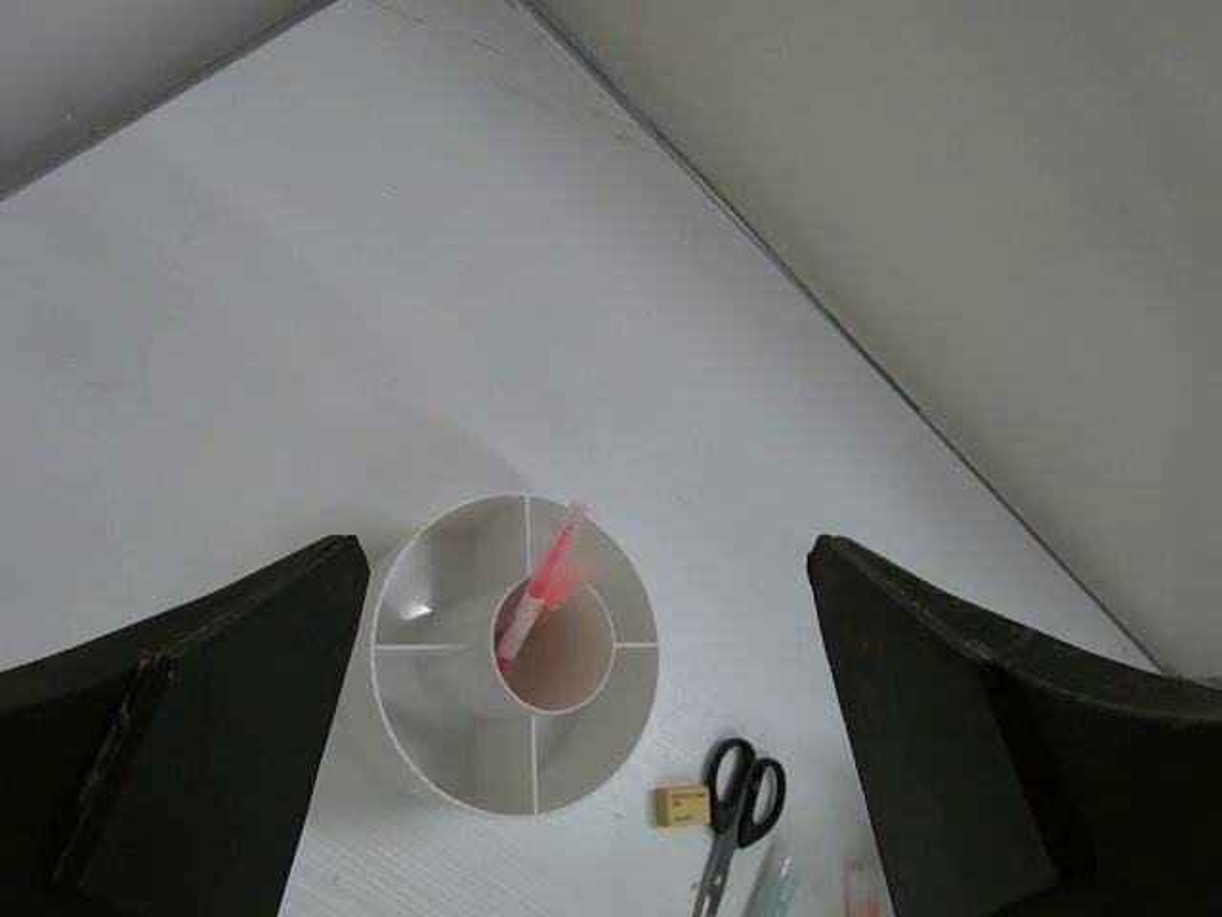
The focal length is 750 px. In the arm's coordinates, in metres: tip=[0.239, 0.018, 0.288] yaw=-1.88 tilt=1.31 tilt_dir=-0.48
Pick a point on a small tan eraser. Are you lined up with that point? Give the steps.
Small tan eraser: pixel (680, 803)
Where the gripper would land, going straight down: (305, 676)
Offset right in the picture ≈ 0.228 m
Offset up in the picture ≈ -0.066 m
Picture right, in the arm's axes = (cos(yaw), sin(yaw)) = (cos(-1.88), sin(-1.88)) = (-0.304, -0.953)
Picture up, in the arm's axes = (-sin(yaw), cos(yaw)) = (0.953, -0.304)
Move = offset right × picture right + offset up × picture up = 0.228 × (-0.304, -0.953) + (-0.066) × (0.953, -0.304) = (-0.132, -0.197) m
Target = tip + move = (0.239, 0.018) + (-0.132, -0.197) = (0.107, -0.179) m
Length of the move = √((-0.132)² + (-0.197)²) = 0.237 m
Lined up (within 0.02 m)? 0.237 ≥ 0.02, so no
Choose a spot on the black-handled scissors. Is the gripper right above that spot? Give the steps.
Black-handled scissors: pixel (736, 826)
Where the gripper would land, going straight down: (305, 676)
Offset right in the picture ≈ 0.279 m
Offset up in the picture ≈ -0.082 m
Picture right, in the arm's axes = (cos(yaw), sin(yaw)) = (cos(-1.88), sin(-1.88)) = (-0.304, -0.953)
Picture up, in the arm's axes = (-sin(yaw), cos(yaw)) = (0.953, -0.304)
Move = offset right × picture right + offset up × picture up = 0.279 × (-0.304, -0.953) + (-0.082) × (0.953, -0.304) = (-0.163, -0.241) m
Target = tip + move = (0.239, 0.018) + (-0.163, -0.241) = (0.076, -0.223) m
Length of the move = √((-0.163)² + (-0.241)²) = 0.291 m
Lined up (within 0.02 m)? 0.291 ≥ 0.02, so no
